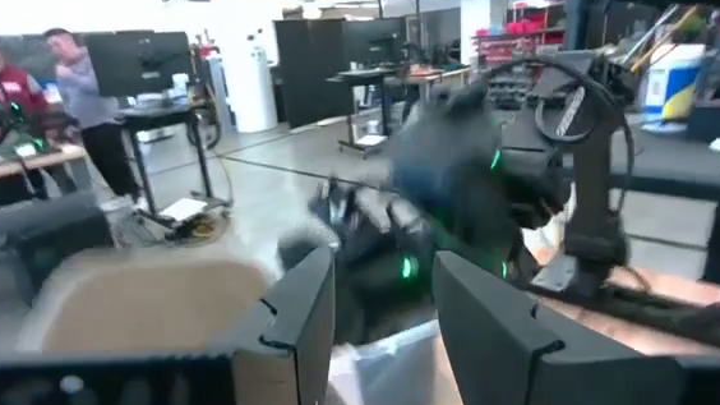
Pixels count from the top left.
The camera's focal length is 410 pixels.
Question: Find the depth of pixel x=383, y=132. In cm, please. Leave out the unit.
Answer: 478.6

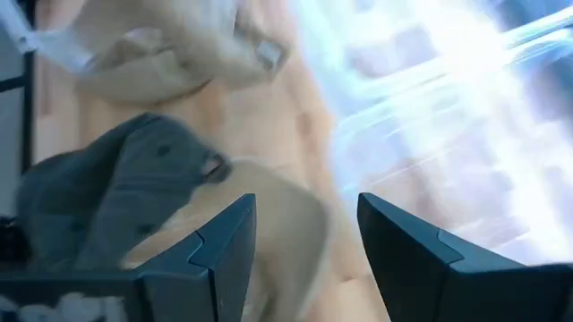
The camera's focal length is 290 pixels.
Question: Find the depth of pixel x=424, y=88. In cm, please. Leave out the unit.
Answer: 40.2

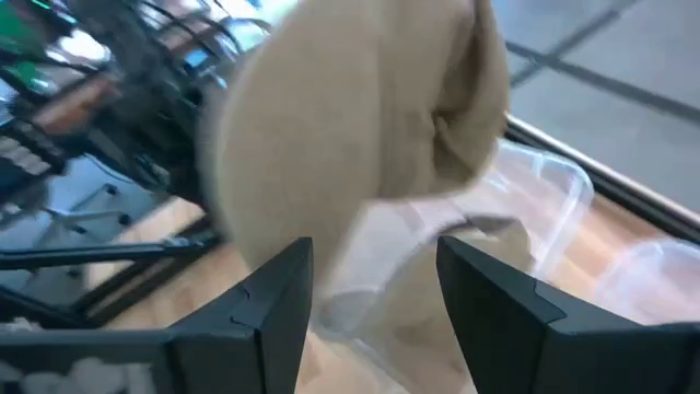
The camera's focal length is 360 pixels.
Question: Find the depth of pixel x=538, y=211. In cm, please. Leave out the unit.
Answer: 45.4

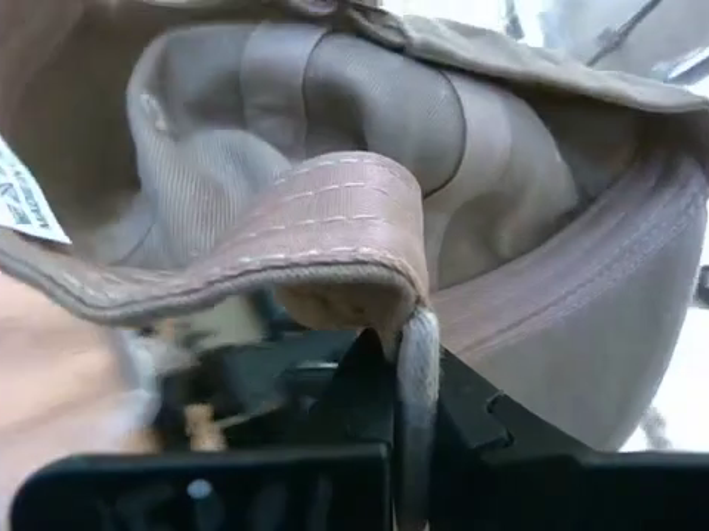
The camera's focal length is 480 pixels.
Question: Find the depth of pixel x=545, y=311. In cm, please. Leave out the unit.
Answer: 15.4

